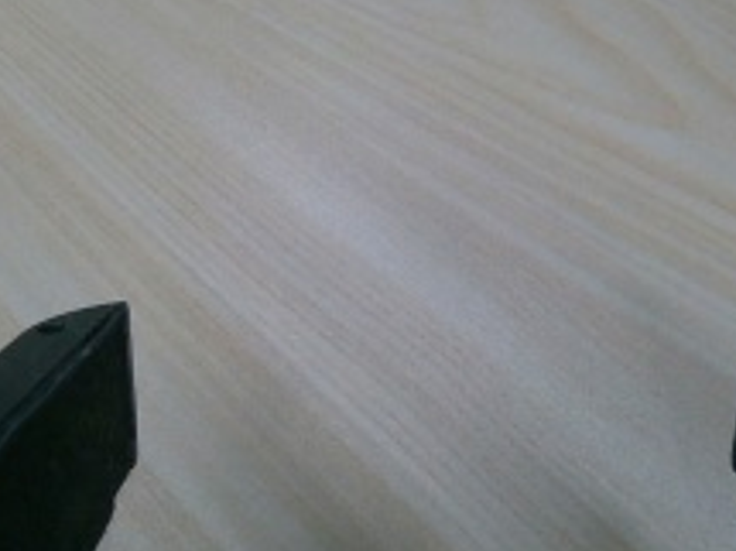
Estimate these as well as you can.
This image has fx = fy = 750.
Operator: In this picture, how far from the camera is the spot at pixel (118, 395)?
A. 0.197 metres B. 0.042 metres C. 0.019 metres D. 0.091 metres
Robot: D
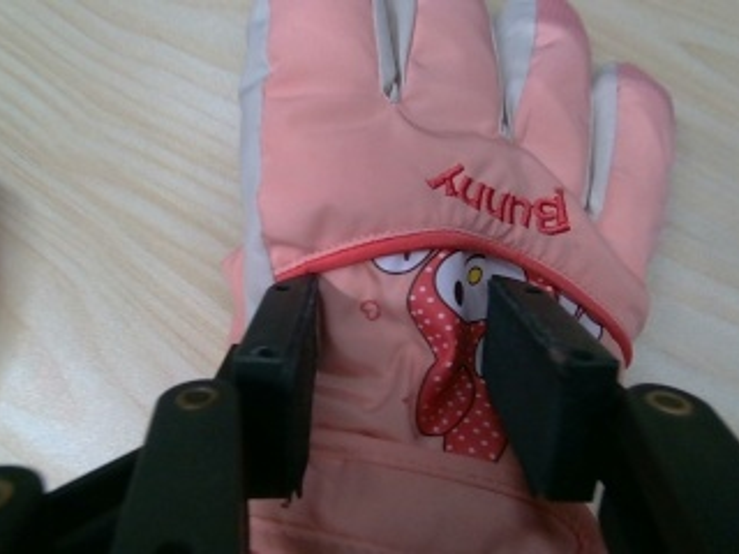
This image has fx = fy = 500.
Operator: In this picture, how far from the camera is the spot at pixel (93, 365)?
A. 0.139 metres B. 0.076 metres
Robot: A
